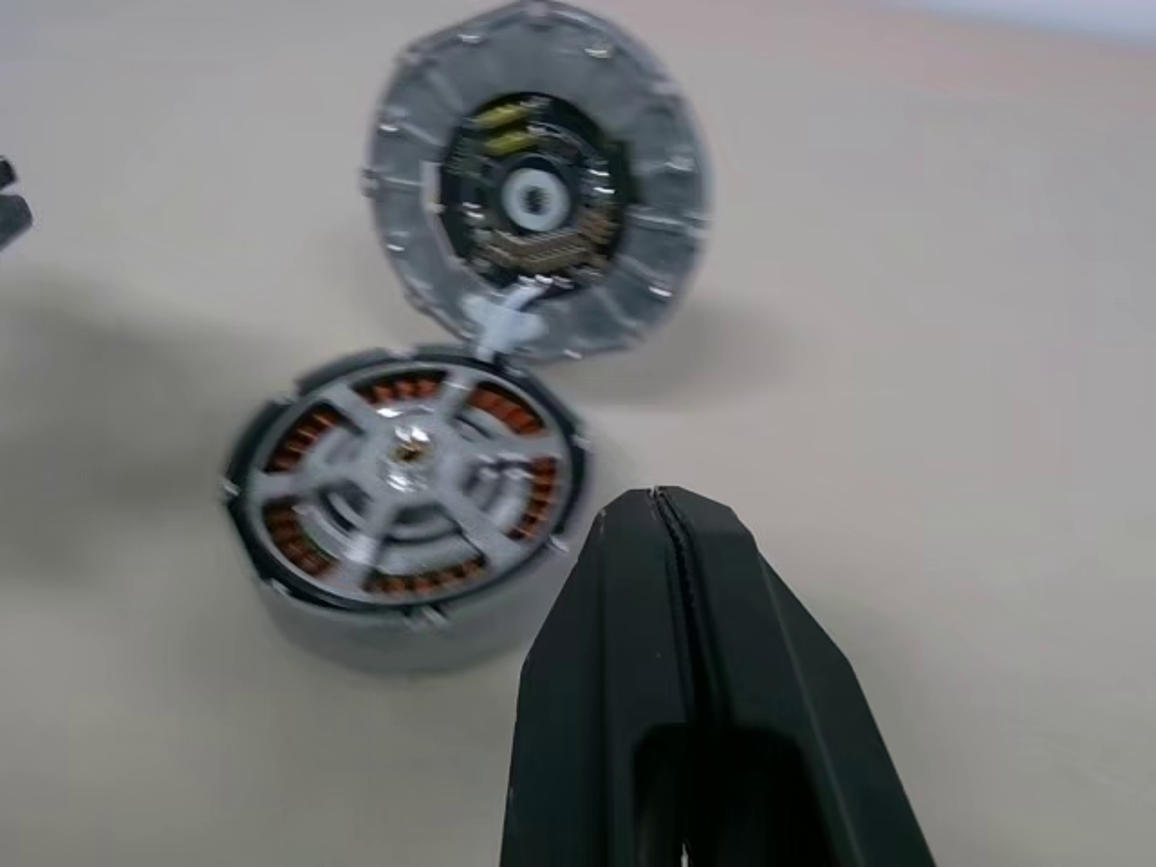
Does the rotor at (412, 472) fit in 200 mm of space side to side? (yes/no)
Yes
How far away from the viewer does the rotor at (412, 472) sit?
19.2 cm
